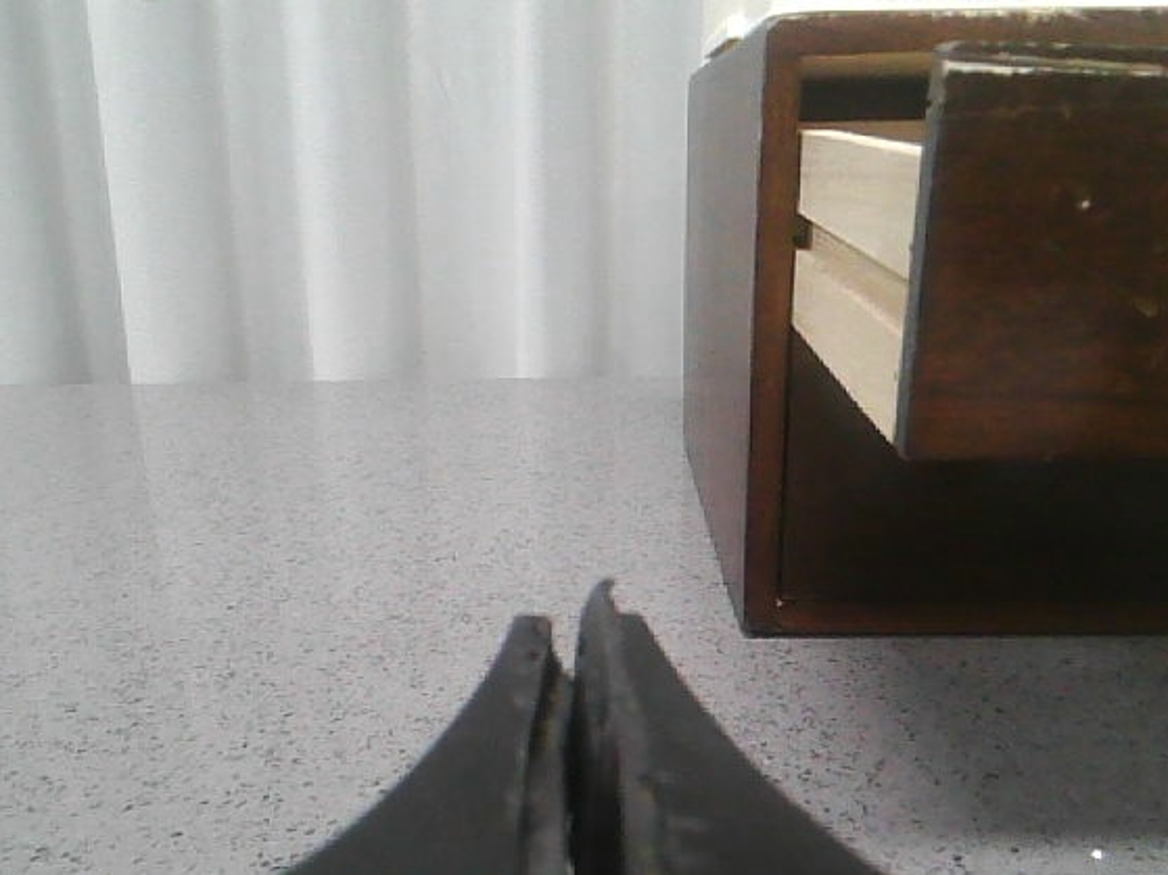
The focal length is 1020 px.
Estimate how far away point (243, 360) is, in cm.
79.2
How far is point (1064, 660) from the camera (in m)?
0.352
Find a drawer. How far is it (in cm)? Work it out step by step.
Position in the image: (1024, 255)
Endpoints: (1020, 42), (1020, 458)
Span in the image = 458 - 42 = 416 px
Actual span ≈ 7.9 cm
Distance from the camera = focal length * actual span / span in the image = 1020 * 7.9 / 416 = 19.4 cm
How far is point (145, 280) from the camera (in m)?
0.770
